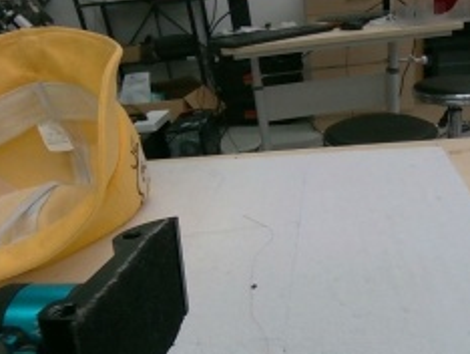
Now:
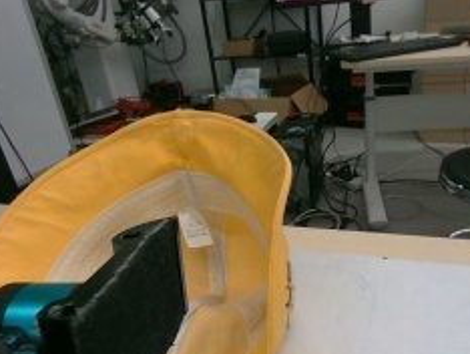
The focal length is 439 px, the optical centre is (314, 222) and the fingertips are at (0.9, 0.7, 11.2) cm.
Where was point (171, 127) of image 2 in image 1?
[19, 43]
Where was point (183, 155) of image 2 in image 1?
[34, 68]
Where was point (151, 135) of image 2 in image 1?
[1, 52]
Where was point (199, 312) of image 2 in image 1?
[59, 188]
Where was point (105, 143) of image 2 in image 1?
out of view
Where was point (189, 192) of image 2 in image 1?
[46, 103]
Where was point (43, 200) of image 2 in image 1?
out of view
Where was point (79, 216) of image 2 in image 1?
out of view
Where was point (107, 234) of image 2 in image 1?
out of view
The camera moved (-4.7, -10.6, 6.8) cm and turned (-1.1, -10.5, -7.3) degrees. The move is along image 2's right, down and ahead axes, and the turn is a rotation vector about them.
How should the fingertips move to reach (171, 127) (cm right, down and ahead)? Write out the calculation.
Match in image 1: (19, 43)
Lens distortion: small
With the camera's turn undone = (19, 43) rotated by (1.1, 10.5, 7.3) degrees = (145, 22)
Parallax in y = 22 - 127 = -105 px
Pixels from centre = 22 - 222 = -200 px
Depth = (focal length · move down - pixels from centre · move ahead) / parallax = (439 · (-10.6) - (-200) · 6.8) / (-105) = (-4653.4 - (-1360)) / (-105) = -3293.4 / (-105) = 31.4 cm
Right of the camera = (x - centre x) · depth / focal length = (171 - 314) · 31.4 / 439 = -10.2 cm
Down from the camera = (y - centre y) · depth / focal length = (127 - 222) · 31.4 / 439 = -6.8 cm
From the fingertips = (right, down, depth) - fingertips = (-10.2, -6.8, 31.4) - (0.9, 0.7, 11.2) = (-11.1, -7.5, 20.2) cm
Between the fingers? no
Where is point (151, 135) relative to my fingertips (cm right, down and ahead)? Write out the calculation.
Match in image 1: (1, 52)
Lens distortion: small
With the camera's turn undone = (1, 52) rotated by (1.1, 10.5, 7.3) degrees = (129, 29)
Parallax in y = 29 - 135 = -106 px
Pixels from centre = 29 - 222 = -193 px
Depth = (focal length · move down - pixels from centre · move ahead) / parallax = (439 · (-10.6) - (-193) · 6.8) / (-106) = (-4653.4 - (-1312.4)) / (-106) = -3341 / (-106) = 31.5 cm
Right of the camera = (x - centre x) · depth / focal length = (151 - 314) · 31.5 / 439 = -11.7 cm
Down from the camera = (y - centre y) · depth / focal length = (135 - 222) · 31.5 / 439 = -6.2 cm
From the fingertips = (right, down, depth) - fingertips = (-11.7, -6.2, 31.5) - (0.9, 0.7, 11.2) = (-12.6, -6.9, 20.3) cm
Between the fingers? no
